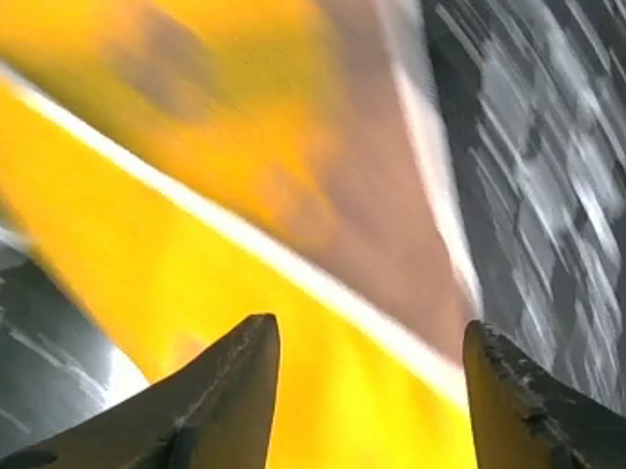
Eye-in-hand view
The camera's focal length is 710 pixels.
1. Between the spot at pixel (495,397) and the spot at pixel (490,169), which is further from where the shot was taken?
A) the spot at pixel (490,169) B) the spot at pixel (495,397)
A
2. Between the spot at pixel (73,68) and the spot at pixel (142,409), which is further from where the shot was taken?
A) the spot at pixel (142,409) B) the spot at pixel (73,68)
B
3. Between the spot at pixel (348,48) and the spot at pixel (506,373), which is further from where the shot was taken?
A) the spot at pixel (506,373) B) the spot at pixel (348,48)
B
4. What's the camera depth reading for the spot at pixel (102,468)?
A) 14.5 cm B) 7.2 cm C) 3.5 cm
B
